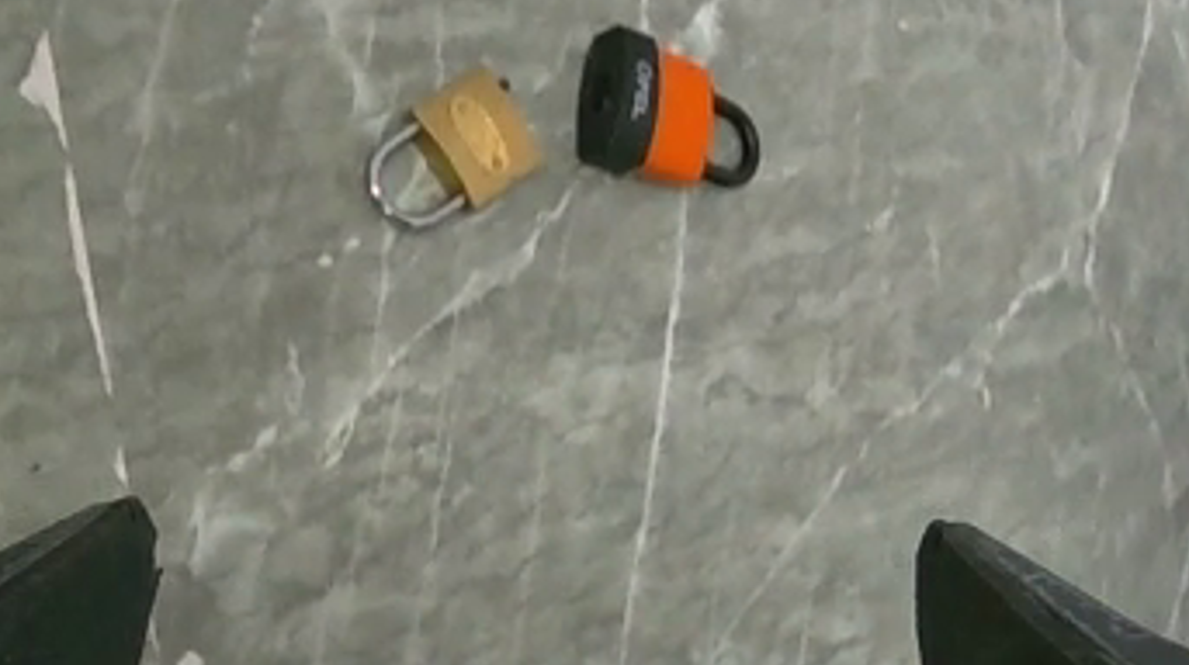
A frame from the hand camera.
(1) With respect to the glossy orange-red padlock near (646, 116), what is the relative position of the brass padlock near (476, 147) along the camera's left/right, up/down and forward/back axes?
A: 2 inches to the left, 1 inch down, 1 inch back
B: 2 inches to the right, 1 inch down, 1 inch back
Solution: A: 2 inches to the left, 1 inch down, 1 inch back
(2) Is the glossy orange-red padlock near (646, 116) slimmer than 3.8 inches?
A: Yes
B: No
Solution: A: Yes
